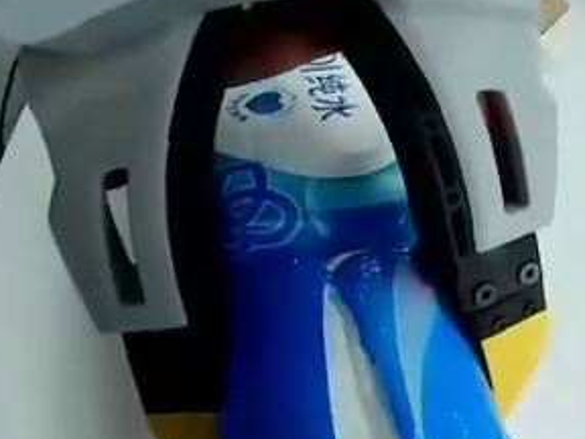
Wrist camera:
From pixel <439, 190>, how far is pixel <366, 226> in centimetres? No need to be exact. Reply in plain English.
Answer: Roughly 5 centimetres.
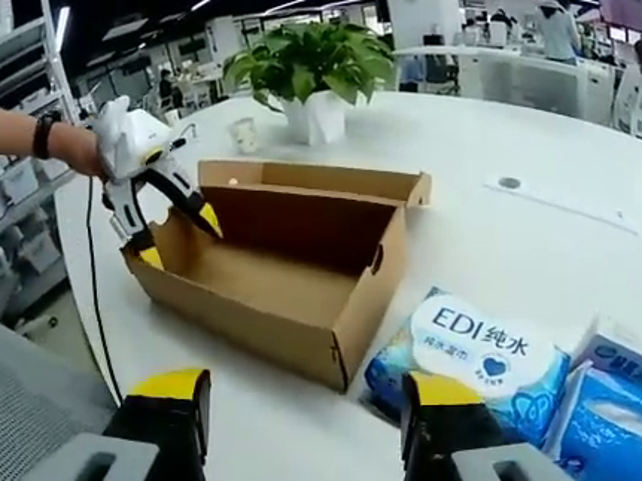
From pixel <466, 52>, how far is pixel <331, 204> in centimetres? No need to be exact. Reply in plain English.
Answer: Roughly 311 centimetres.
